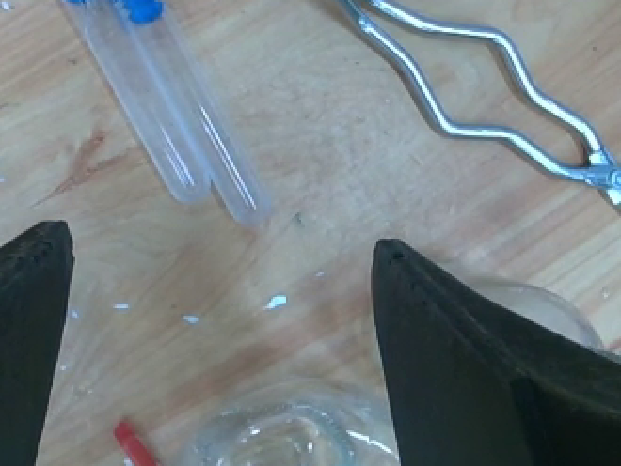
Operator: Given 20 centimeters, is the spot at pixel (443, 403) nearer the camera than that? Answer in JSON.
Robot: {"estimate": true}
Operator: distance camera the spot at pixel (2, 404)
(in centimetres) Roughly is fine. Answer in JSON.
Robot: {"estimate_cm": 11}
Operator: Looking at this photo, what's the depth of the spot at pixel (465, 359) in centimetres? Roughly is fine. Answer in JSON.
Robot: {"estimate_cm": 10}
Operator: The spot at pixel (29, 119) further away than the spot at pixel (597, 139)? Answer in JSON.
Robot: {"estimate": false}
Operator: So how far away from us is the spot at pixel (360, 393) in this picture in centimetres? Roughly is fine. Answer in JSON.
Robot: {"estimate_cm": 23}
